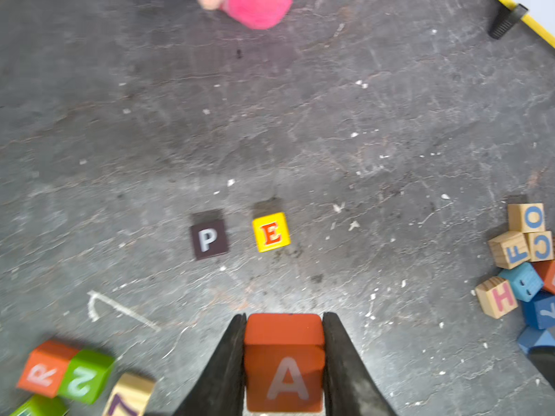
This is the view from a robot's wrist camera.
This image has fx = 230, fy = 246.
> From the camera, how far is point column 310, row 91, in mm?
238
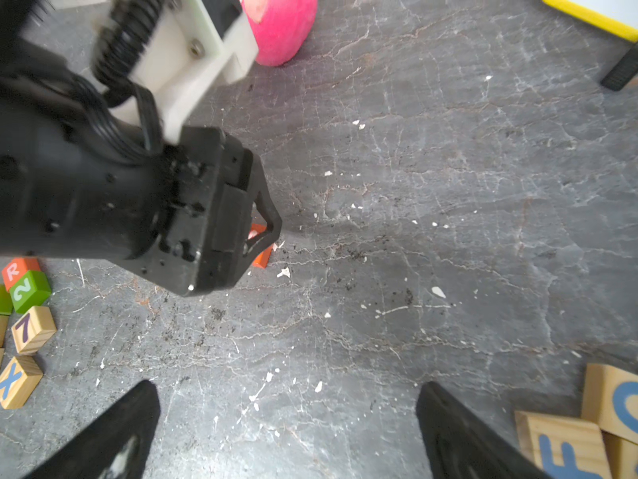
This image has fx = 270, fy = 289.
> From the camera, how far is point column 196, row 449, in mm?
184
